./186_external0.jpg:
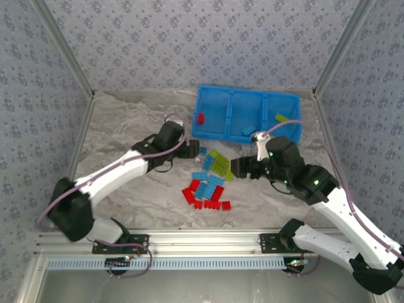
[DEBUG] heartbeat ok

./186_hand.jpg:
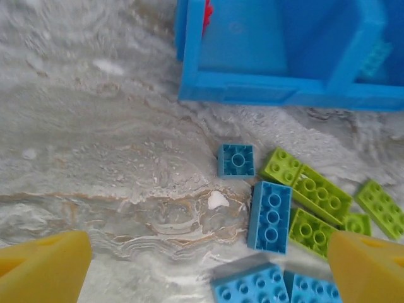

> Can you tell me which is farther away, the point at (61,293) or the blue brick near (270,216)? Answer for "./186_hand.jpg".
The blue brick near (270,216) is the farther one.
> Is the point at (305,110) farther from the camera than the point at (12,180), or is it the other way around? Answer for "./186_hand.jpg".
Looks like the point at (305,110).
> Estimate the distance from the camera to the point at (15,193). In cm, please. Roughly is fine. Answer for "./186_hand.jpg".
21 cm from the camera.
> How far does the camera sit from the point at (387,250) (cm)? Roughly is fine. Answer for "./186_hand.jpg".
I'd estimate 7 cm.
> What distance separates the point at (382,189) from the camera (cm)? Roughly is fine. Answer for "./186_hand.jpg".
28 cm.
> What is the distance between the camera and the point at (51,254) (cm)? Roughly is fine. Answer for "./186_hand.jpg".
It's about 7 cm away.
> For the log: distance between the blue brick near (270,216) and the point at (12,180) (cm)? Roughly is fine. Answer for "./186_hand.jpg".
My estimate is 24 cm.
